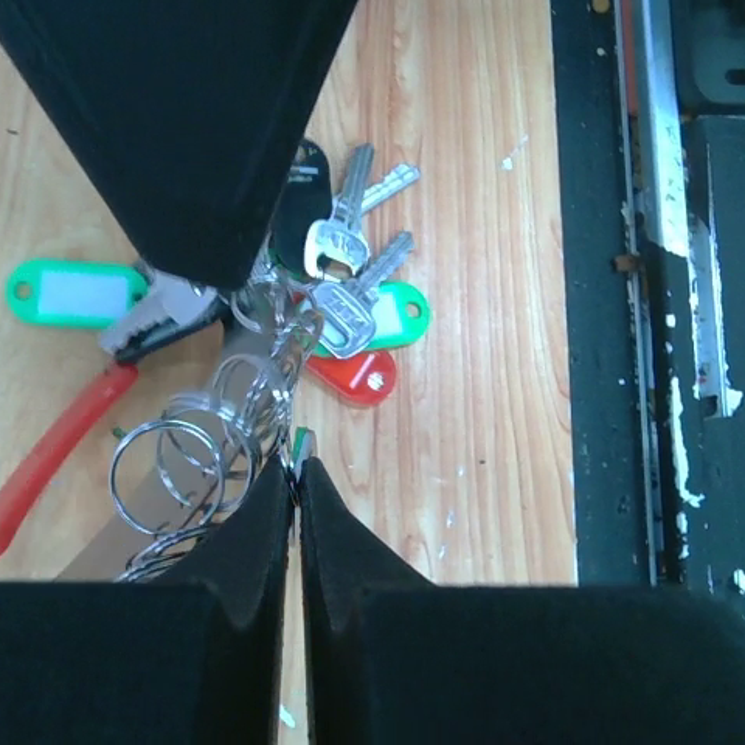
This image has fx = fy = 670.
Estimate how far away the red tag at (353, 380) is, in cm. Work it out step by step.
True span ~ 2.4 cm
Opposite edges: (325, 383), (394, 376)
Span in the image = sqrt((394 - 325)**2 + (383 - 376)**2) = 69 px
Distance = focal length * true span / span in the image = 670 * 2.4 / 69 = 23.3 cm
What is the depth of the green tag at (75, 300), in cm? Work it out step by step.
True span ~ 2.2 cm
Opposite edges: (74, 326), (78, 261)
Span in the image = sqrt((78 - 74)**2 + (326 - 261)**2) = 65 px
Distance = focal length * true span / span in the image = 670 * 2.2 / 65 = 22.7 cm
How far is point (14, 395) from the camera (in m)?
0.23
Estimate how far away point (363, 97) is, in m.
0.24
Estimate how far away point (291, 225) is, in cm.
22.6
